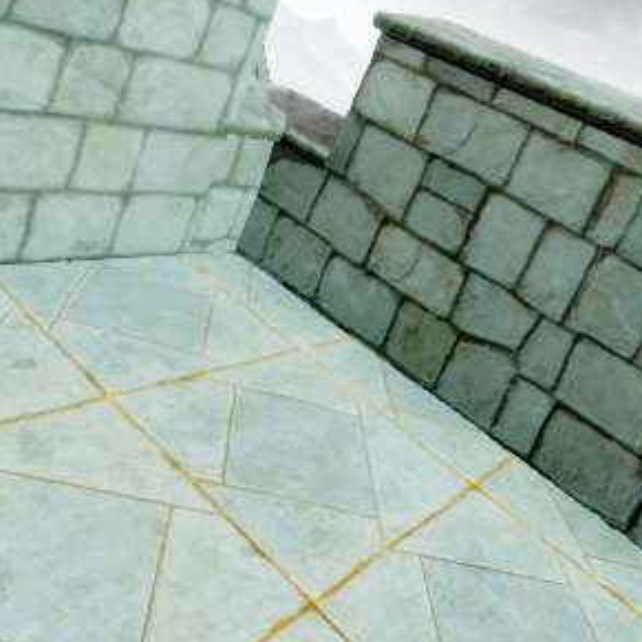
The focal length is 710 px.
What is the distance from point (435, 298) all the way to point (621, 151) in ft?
3.88

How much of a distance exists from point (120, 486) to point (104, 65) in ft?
5.81

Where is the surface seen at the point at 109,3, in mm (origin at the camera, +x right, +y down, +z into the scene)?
(-886, -1350, 2928)

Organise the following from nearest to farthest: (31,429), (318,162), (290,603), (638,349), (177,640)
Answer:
(177,640)
(290,603)
(31,429)
(638,349)
(318,162)

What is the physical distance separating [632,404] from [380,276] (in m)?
1.42

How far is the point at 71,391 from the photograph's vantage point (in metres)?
2.77

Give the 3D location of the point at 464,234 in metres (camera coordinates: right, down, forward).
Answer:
(0.72, -0.44, 3.44)

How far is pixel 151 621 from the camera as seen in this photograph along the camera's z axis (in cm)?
208

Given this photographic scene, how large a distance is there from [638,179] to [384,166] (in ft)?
4.39

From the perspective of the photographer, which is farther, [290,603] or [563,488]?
[563,488]

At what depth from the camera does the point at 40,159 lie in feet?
10.4

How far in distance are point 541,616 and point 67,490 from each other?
5.23 feet

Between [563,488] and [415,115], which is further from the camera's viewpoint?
[415,115]

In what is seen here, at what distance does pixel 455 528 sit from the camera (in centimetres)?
281

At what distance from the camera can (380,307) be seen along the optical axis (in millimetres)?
3808

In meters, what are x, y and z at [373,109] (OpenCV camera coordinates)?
(0.29, -1.15, 3.67)

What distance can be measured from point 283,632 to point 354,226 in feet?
7.12

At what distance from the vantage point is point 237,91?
3.69 m

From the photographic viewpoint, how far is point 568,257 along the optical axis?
3.12m

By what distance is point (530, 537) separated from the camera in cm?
292

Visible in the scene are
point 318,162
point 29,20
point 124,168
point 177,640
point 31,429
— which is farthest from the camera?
point 318,162

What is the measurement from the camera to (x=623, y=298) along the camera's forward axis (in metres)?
2.99

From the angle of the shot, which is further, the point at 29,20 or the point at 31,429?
the point at 29,20
